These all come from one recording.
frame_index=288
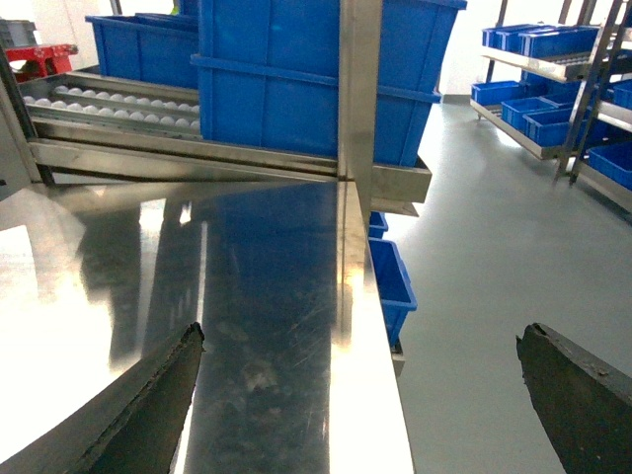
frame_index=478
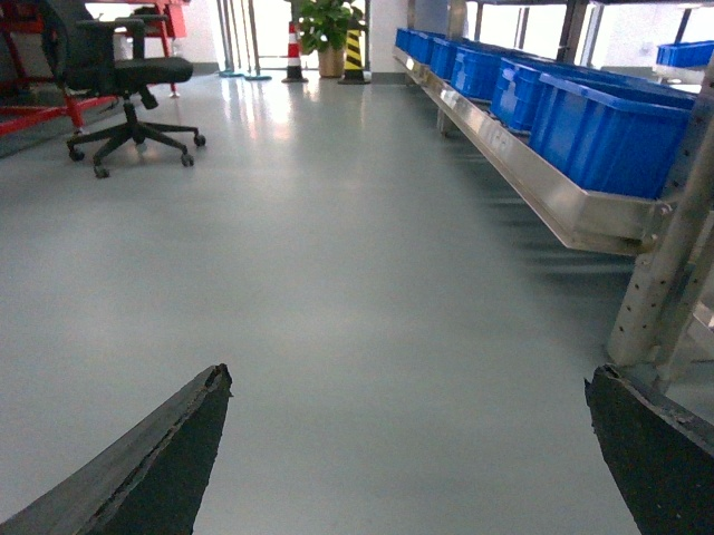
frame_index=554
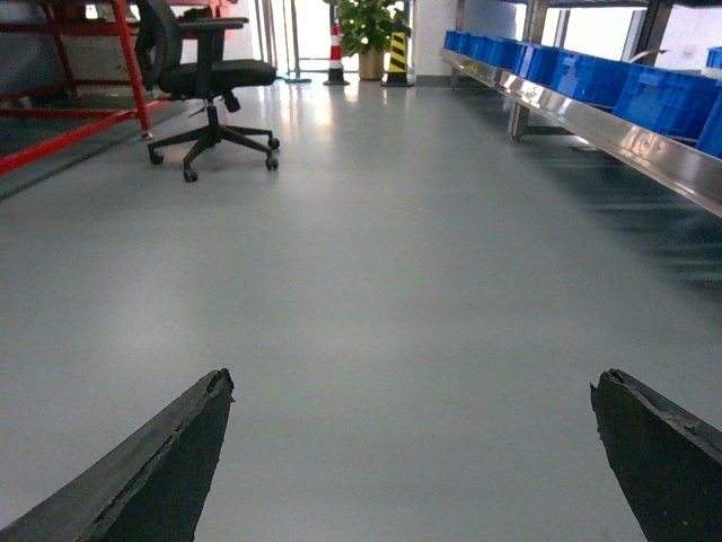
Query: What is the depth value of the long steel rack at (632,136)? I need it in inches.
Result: 50.4
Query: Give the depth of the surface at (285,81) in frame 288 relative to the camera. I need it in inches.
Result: 29.8
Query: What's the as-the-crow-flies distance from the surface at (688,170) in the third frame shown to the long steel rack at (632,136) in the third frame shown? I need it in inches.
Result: 10.2
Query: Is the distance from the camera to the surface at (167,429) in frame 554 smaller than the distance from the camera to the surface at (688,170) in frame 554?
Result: Yes
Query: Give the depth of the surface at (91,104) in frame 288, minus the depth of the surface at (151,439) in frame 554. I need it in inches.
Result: 36.8
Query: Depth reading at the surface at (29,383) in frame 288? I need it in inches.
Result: 13.7
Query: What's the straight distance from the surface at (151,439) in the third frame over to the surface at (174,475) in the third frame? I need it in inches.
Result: 0.3
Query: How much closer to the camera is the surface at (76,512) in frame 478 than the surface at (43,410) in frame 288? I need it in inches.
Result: 10.3
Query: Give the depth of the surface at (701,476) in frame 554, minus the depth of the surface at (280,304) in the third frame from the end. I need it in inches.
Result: -14.6
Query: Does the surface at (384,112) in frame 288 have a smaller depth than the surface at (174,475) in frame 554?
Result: No
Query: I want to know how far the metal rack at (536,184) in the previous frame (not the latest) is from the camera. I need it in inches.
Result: 38.0
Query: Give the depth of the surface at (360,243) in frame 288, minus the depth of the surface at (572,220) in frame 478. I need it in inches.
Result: -9.8
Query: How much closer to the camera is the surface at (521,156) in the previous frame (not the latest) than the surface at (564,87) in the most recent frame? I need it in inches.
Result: 27.0
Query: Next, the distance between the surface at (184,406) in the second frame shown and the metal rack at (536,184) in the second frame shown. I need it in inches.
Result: 39.2
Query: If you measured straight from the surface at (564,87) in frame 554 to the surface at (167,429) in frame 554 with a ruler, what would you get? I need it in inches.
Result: 78.3
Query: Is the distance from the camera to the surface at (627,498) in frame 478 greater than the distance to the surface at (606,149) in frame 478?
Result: No
